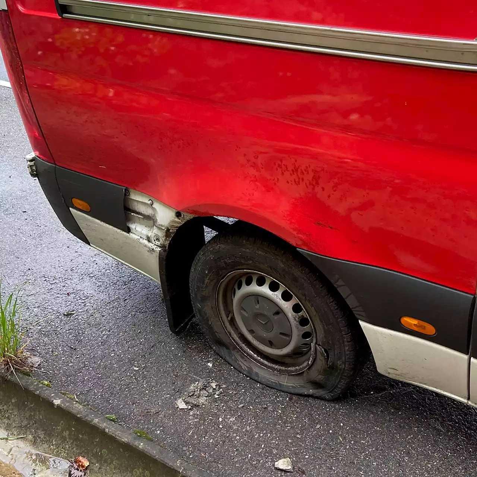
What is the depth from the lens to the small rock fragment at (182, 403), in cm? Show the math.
Edge pixels: (175, 406), (191, 407)
Actual size parallel to the image plane ~ 7.1 cm
Size in the image = sqrt((191 - 175)**2 + (407 - 406)**2) = 16 px
Focal length ~ 510 px
Depth = focal length * actual size / size in the image = 510 * 7.1 / 16 = 226.3 cm
